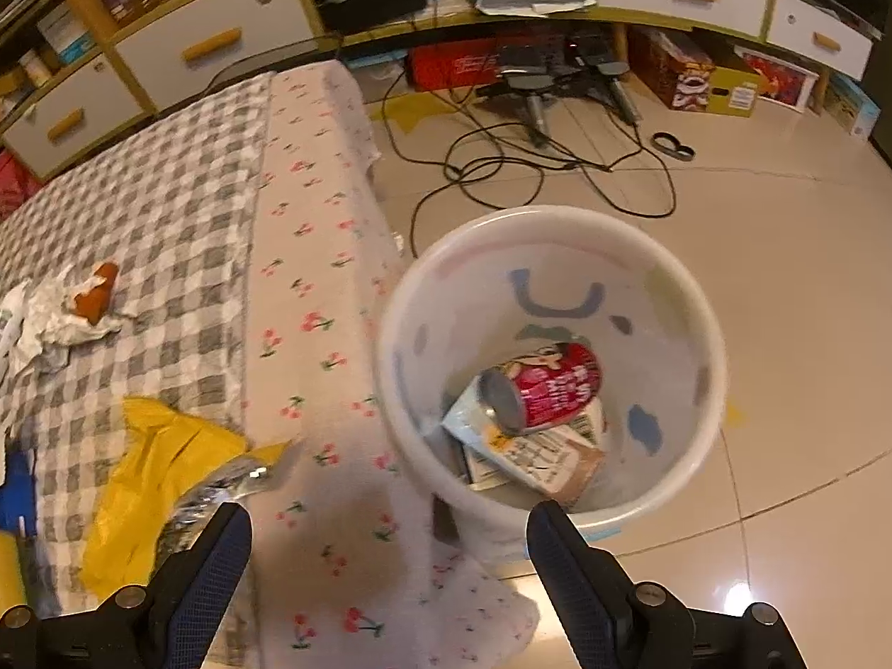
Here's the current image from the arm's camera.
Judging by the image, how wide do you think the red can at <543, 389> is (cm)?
5.1 cm
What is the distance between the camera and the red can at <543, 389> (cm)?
27.2 cm
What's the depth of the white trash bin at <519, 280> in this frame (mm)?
287 mm
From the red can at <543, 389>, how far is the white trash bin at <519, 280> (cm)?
7.8 cm
